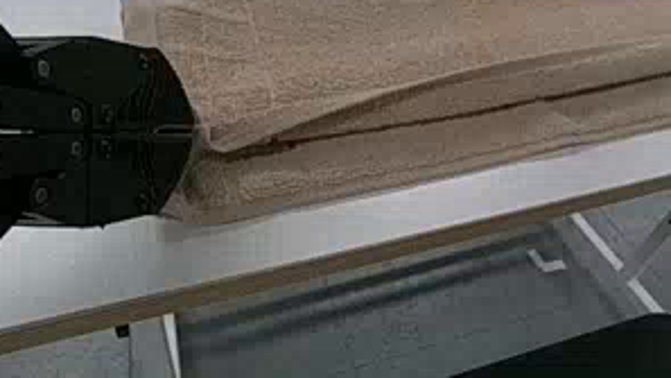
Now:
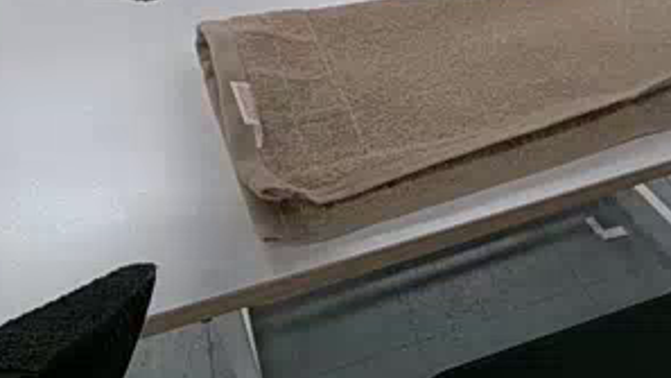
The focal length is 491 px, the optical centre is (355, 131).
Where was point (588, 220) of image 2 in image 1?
[530, 253]
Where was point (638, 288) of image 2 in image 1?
[574, 323]
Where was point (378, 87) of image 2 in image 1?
[307, 73]
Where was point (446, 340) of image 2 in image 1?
[381, 368]
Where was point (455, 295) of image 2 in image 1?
[393, 321]
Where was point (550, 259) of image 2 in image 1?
[490, 289]
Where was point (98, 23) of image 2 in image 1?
out of view
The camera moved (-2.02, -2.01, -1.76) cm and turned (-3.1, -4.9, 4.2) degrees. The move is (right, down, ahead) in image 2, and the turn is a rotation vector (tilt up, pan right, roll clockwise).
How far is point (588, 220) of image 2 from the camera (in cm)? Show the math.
Same point in image 1: (530, 253)
Lens distortion: small
Without the rotation = (530, 253) rotated by (3.1, 4.9, -4.2) degrees = (584, 214)
Parallax in y = 214 - 220 = -6 px, too small to triangulate
Depth by eye ≈ 124.4 cm
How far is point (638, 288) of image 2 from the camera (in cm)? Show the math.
Same point in image 1: (574, 323)
Lens distortion: small
Without the rotation = (574, 323) rotated by (3.1, 4.9, -4.2) degrees = (635, 282)
Parallax in y = 282 - 288 = -6 px, too small to triangulate
Depth by eye ≈ 110.6 cm
